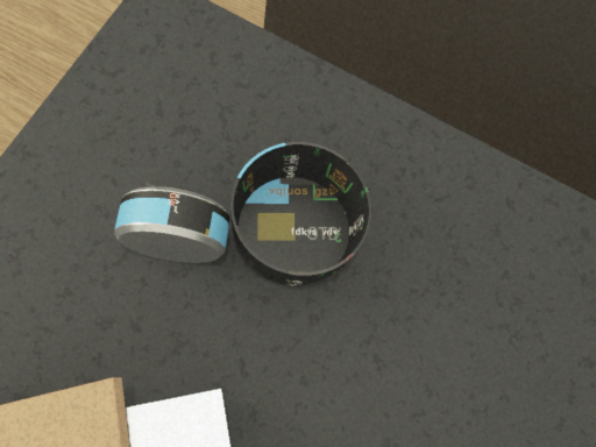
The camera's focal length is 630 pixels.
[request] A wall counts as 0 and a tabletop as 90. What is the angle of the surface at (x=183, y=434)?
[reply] 90°
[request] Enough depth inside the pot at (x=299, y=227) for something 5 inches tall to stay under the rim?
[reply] No
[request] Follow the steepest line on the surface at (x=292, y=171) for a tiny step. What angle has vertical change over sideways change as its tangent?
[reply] 79°
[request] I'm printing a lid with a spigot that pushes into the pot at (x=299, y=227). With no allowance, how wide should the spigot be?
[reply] 4 inches
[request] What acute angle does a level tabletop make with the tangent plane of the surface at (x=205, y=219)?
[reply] 38°
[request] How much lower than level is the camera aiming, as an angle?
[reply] 70°
